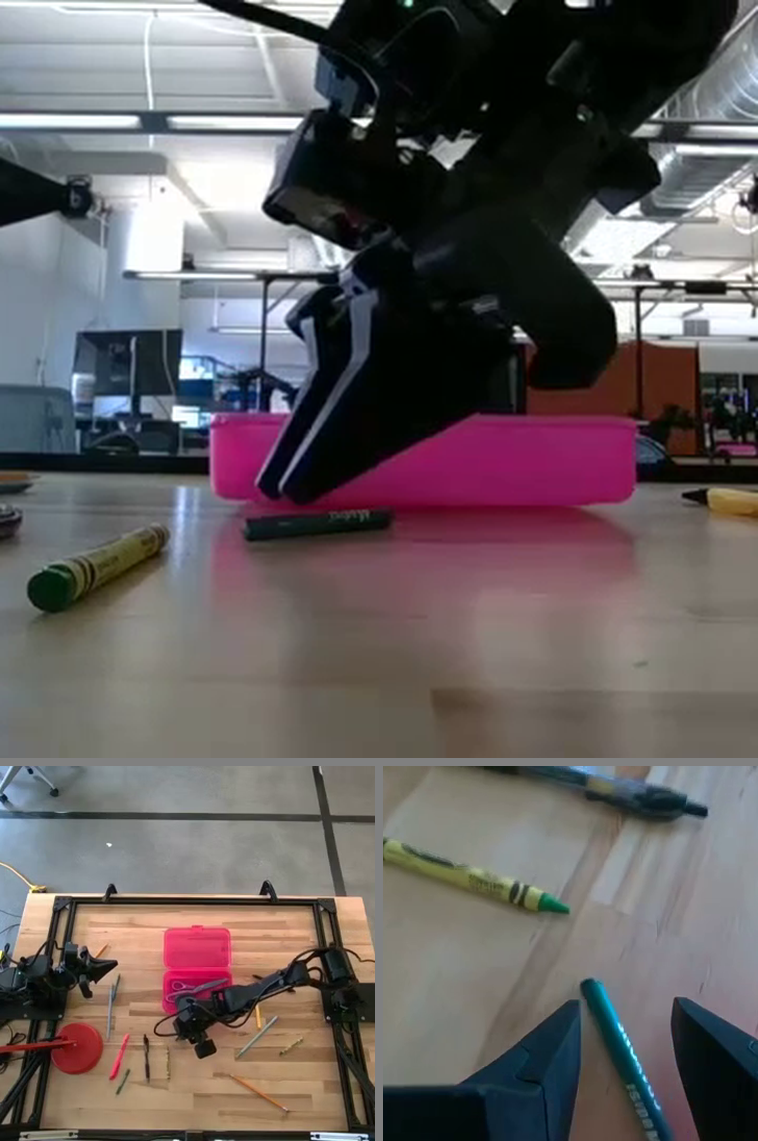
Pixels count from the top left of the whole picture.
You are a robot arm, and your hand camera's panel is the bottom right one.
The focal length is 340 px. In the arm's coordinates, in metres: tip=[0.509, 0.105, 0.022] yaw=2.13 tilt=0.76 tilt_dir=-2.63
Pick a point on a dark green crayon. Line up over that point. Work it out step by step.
Dark green crayon: pixel (620, 1049)
Going straight down, the gripper lands at: (621, 1020)
Error right in the picture ~ -0.001 m
Error up in the picture ~ -0.010 m
Picture right, in the arm's axes = (cos(yaw), sin(yaw)) = (cos(2.13), sin(2.13)) = (-0.531, 0.848)
Picture up, in the arm's axes = (-sin(yaw), cos(yaw)) = (-0.848, -0.531)
Move = error right * picture right + error up * picture up = -0.001 * (-0.531, 0.848) + (-0.010) * (-0.848, -0.531) = (0.009, 0.004) m
New position = tip + move = (0.509, 0.105) + (0.009, 0.004) = (0.518, 0.109) m
Length of the move = sqrt(0.009**2 + 0.004**2) = 0.010 m
Lined up already (within 0.02 m)? 0.010 < 0.02, so yes
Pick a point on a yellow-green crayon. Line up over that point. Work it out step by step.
Yellow-green crayon: pixel (459, 870)
Going straight down, the gripper lands at: (621, 1020)
Error right in the picture ~ -0.062 m
Error up in the picture ~ 0.057 m
Picture right, in the arm's axes = (cos(yaw), sin(yaw)) = (cos(2.13), sin(2.13)) = (-0.531, 0.848)
Picture up, in the arm's axes = (-sin(yaw), cos(yaw)) = (-0.848, -0.531)
Move = error right * picture right + error up * picture up = -0.062 * (-0.531, 0.848) + 0.057 * (-0.848, -0.531) = (-0.015, -0.083) m
New position = tip + move = (0.509, 0.105) + (-0.015, -0.083) = (0.494, 0.022) m
Length of the move = sqrt((-0.015)**2 + (-0.083)**2) = 0.084 m
Lined up already (within 0.02 m)? 0.084 >= 0.02, so no
